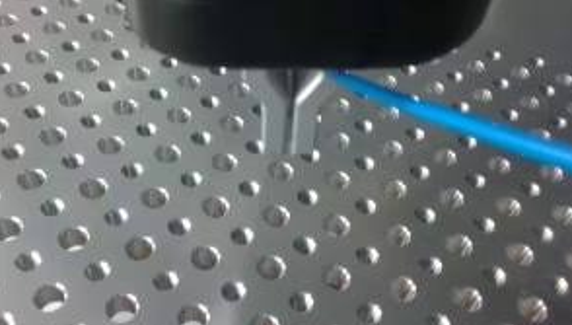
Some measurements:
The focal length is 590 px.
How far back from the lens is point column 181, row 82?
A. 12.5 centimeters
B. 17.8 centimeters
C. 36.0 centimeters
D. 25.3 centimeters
D

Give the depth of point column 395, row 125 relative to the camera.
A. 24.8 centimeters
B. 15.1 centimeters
A

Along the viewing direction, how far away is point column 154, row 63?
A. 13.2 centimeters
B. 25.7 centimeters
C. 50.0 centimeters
B

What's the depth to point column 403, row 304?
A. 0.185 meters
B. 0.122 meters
A

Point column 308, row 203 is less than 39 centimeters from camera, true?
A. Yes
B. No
A

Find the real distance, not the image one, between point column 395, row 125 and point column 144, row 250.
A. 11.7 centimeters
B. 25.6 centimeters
A

